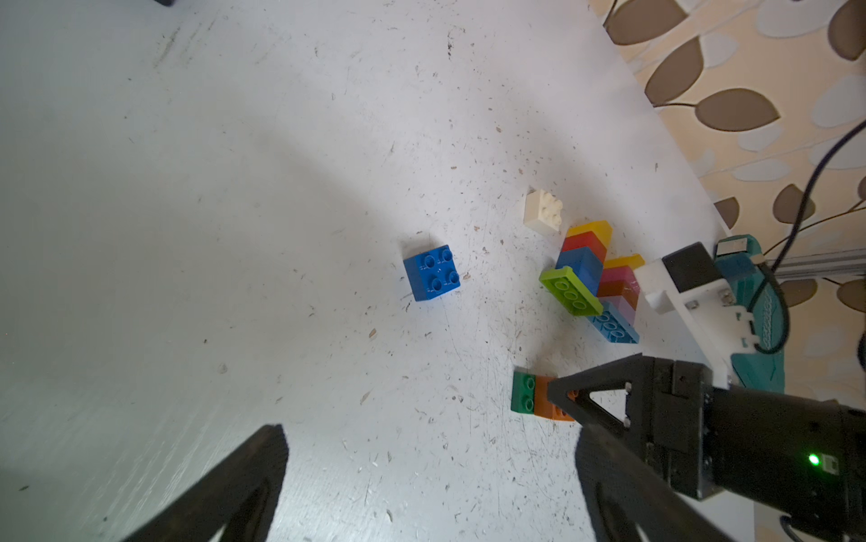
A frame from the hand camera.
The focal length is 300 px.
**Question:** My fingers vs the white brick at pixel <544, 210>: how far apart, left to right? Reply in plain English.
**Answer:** For the white brick at pixel <544, 210>: 109 millimetres to the right.

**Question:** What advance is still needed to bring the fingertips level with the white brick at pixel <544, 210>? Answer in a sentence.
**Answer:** That'd be 223 millimetres.

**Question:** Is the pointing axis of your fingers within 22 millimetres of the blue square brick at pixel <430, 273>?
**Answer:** Yes.

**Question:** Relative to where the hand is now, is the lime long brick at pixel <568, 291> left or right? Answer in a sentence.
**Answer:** I'm going with right.

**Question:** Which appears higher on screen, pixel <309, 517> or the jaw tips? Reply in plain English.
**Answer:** The jaw tips are higher in the picture.

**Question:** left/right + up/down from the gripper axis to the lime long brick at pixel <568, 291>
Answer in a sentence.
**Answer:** In the tool frame, pointing the fingers straight at the lime long brick at pixel <568, 291> calls for a shift of 137 millimetres to the right and 64 millimetres down.

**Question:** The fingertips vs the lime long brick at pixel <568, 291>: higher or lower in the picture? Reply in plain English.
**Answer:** The fingertips are lower in the picture.

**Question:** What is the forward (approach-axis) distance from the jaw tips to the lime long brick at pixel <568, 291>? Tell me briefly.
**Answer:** Still 196 millimetres.

